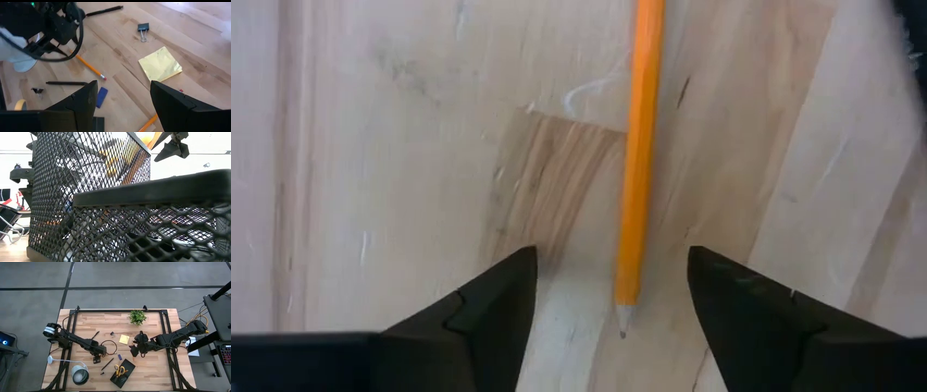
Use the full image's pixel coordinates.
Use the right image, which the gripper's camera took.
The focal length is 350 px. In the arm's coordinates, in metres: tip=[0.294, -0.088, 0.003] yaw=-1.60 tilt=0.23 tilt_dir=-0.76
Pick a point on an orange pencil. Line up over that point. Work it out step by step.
Orange pencil: at (635, 163)
Spot straight below the gripper: (614, 260)
Error right in the picture ~ 0.005 m
Error up in the picture ~ 0.030 m
Picture right, in the arm's axes = (cos(yaw), sin(yaw)) = (cos(-1.60), sin(-1.60)) = (-0.029, -1.000)
Picture up, in the arm's axes = (-sin(yaw), cos(yaw)) = (1.000, -0.029)
Move = error right * picture right + error up * picture up = 0.005 * (-0.029, -1.000) + 0.030 * (1.000, -0.029) = (0.030, -0.006) m
Target = tip + move = (0.294, -0.088) + (0.030, -0.006) = (0.324, -0.094) m
Length of the move = sqrt(0.030**2 + (-0.006)**2) = 0.031 m
Already lined up (within 0.02 m)? 0.031 >= 0.02, so no
